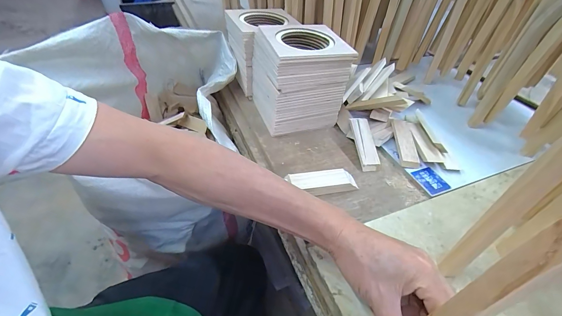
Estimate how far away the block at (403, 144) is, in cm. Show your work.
Endpoints: (400, 120), (411, 168)
Real size ≈ 8.1 cm
Apparent size = √((411 - 400)² + (168 - 120)²) = 49 px
Focal length ≈ 270 px
Distance = focal length × real size / apparent size = 270 × 8.1 / 49 = 44.6 cm
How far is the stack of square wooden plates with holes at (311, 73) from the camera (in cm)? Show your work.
Endpoints: (304, 24), (304, 130)
Real size ≈ 18.6 cm
Apparent size = 130 - 24 = 106 px
Distance = focal length × real size / apparent size = 270 × 18.6 / 106 = 47.4 cm
